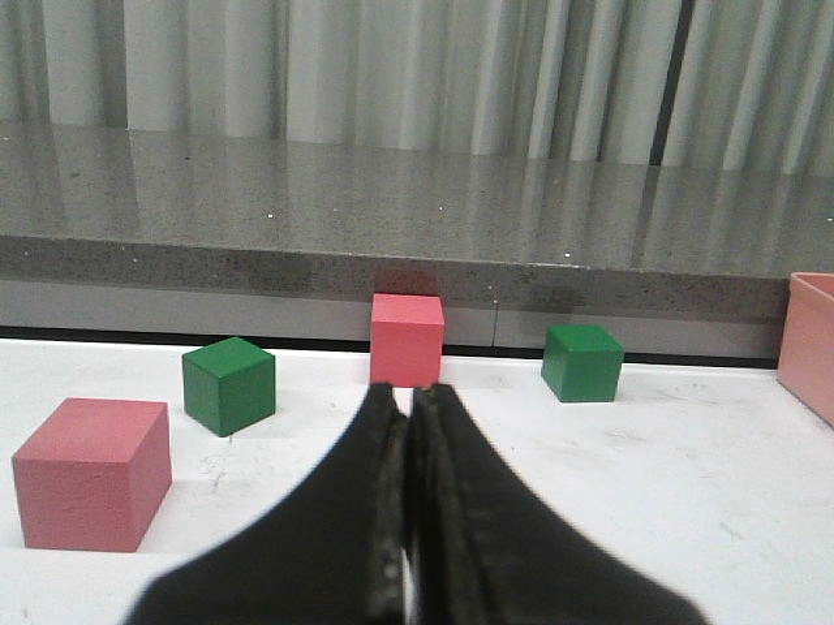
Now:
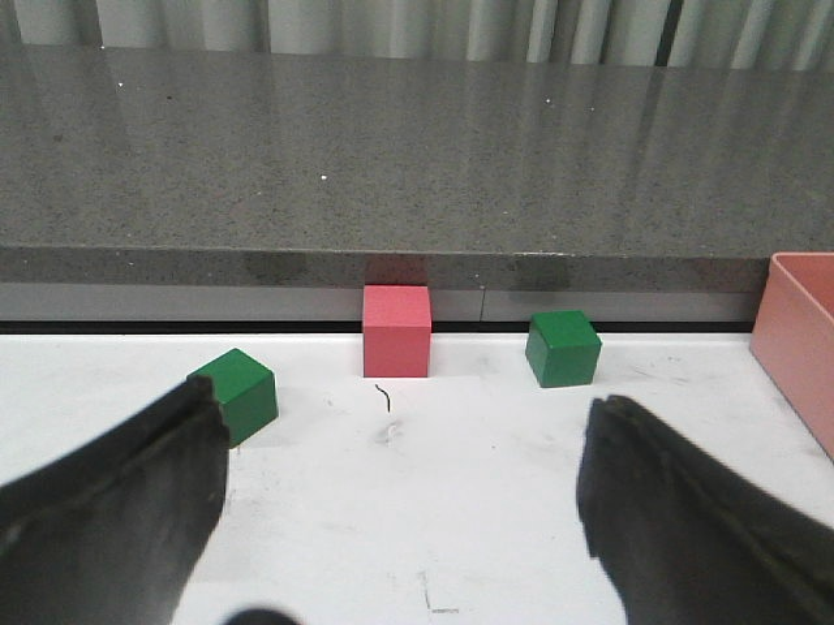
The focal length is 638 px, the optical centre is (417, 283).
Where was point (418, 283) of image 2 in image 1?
[430, 293]
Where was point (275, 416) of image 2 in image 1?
[273, 412]
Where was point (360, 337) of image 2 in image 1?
[366, 352]
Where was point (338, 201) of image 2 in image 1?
[349, 224]
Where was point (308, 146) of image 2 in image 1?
[320, 191]
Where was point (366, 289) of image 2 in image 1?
[376, 297]
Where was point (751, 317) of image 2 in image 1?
[774, 350]
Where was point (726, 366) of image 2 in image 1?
[756, 393]
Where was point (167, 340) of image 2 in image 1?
[161, 348]
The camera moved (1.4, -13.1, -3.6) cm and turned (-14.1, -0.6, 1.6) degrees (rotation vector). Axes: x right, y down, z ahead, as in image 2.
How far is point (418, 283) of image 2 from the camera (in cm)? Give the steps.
Same point in image 1: (430, 293)
Lens distortion: small
With the camera's turn undone = (430, 293) rotated by (14.1, 0.6, -1.6) degrees = (435, 133)
Disparity in y = 133 - 283 = -150 px
Pixels from centre = 133 - 283 = -150 px
Depth = (focal length * move down - pixels from centre * move ahead) / disparity = (638 * (-13.1) - (-150) * (-3.6)) / (-150) = (-8357.8 - 540) / (-150) = -8897.8 / (-150) = 59.3 cm
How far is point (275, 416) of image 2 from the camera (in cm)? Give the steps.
Same point in image 1: (273, 412)
Lens distortion: small
With the camera's turn undone = (273, 412) rotated by (14.1, 0.6, -1.6) degrees = (284, 257)
Disparity in y = 257 - 416 = -159 px
Pixels from centre = 257 - 283 = -26 px
Depth = (focal length * move down - pixels from centre * move ahead) / disparity = (638 * (-13.1) - (-26) * (-3.6)) / (-159) = (-8357.8 - 93.6) / (-159) = -8451.4 / (-159) = 53.2 cm
